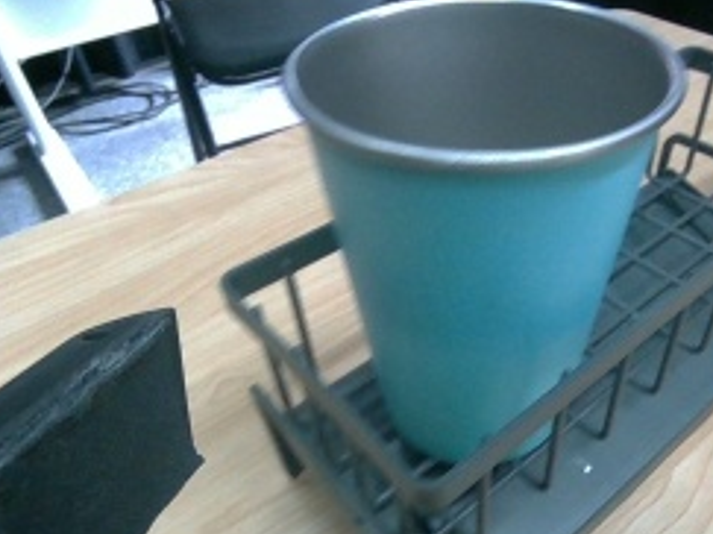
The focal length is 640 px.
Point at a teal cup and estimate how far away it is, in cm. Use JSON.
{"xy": [485, 107], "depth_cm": 18.2}
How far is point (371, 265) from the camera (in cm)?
14.3
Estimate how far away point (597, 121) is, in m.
0.165
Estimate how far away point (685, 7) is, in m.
1.435
